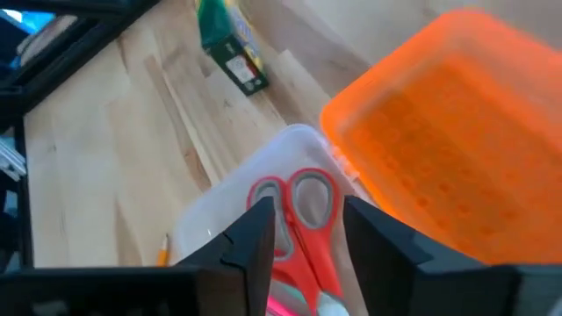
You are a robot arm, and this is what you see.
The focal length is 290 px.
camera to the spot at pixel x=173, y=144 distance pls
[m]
It's 0.295 m away.
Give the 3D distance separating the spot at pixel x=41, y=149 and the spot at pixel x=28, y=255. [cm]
Just about 14.2 cm.
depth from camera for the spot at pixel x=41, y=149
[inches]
14.9 in or so.
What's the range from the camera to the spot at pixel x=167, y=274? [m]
I'd say 0.035 m.
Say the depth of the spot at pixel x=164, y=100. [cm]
Somewhere near 32.3 cm.
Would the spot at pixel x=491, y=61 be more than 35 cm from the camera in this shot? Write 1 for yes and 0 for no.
0
